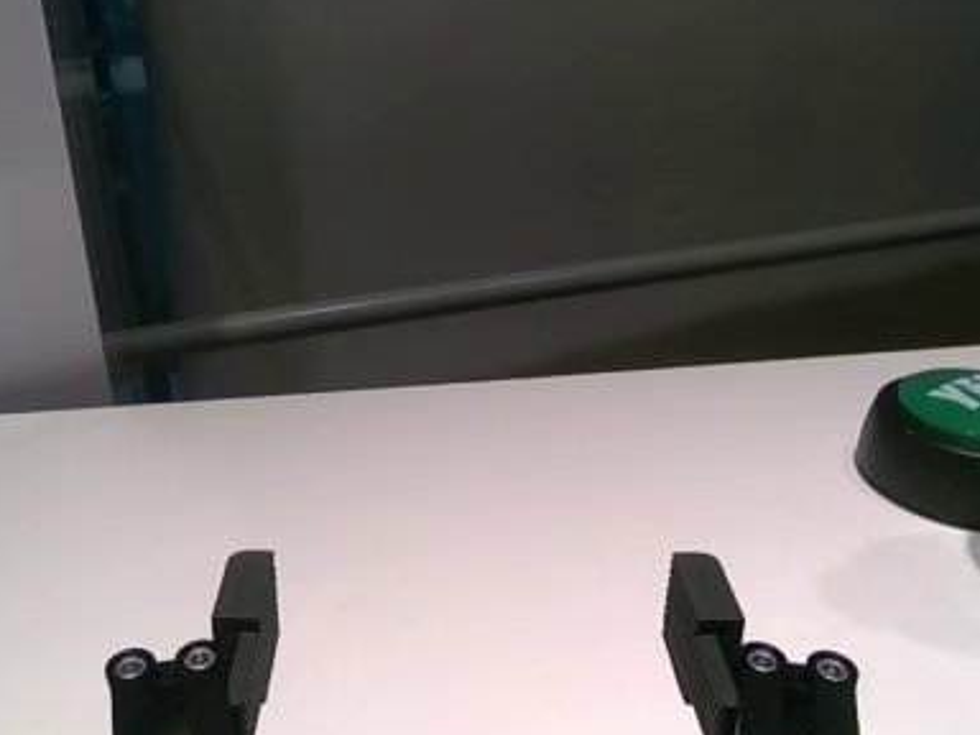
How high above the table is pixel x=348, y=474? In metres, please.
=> 0.000
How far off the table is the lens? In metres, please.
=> 0.217
